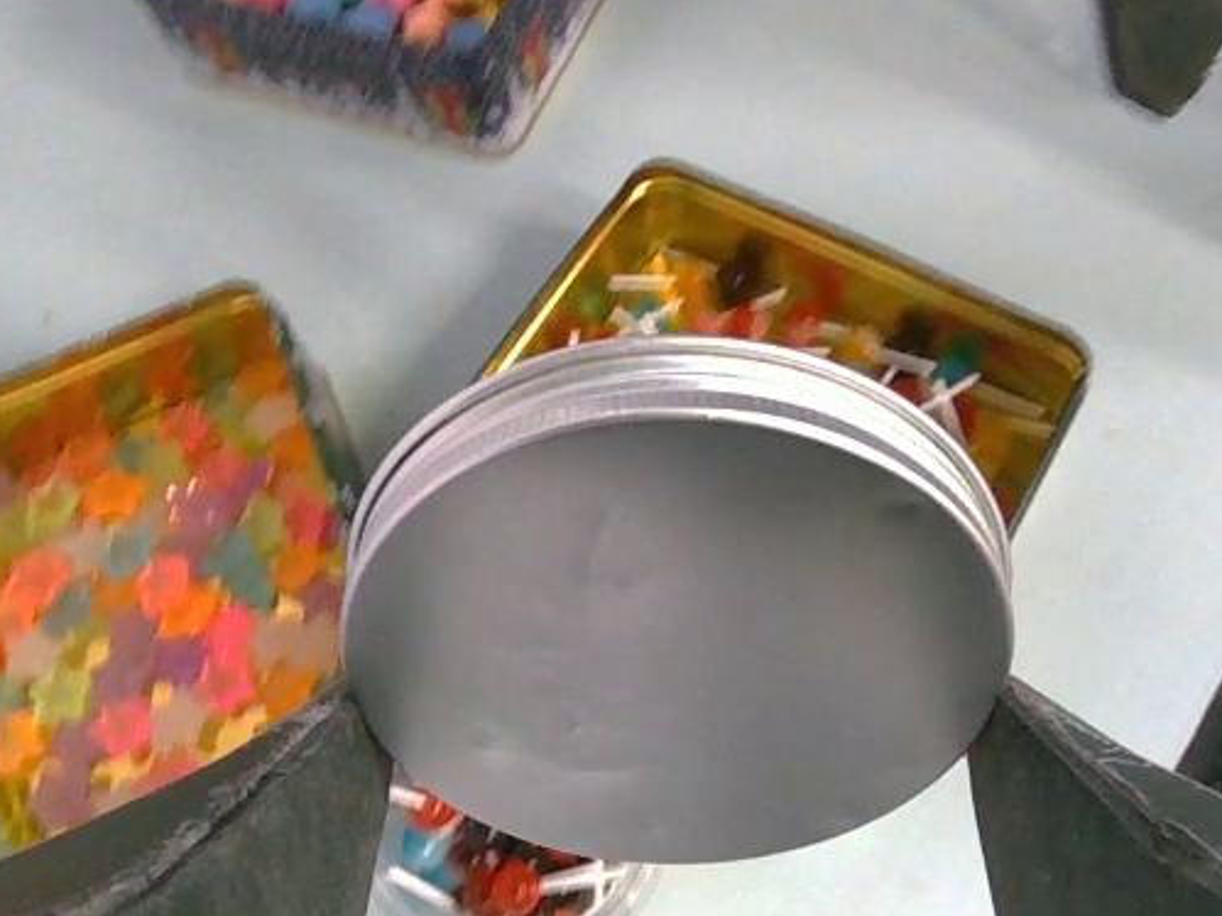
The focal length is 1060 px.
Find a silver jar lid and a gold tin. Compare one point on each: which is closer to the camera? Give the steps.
Silver jar lid: at (679, 620), depth ≈ 12.0 cm
Gold tin: at (67, 564), depth ≈ 37.3 cm
Comparison: 12.0 < 37.3
Closer to the camera: silver jar lid
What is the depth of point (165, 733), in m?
0.35
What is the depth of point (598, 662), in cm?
12.4
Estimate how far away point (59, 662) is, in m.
0.36
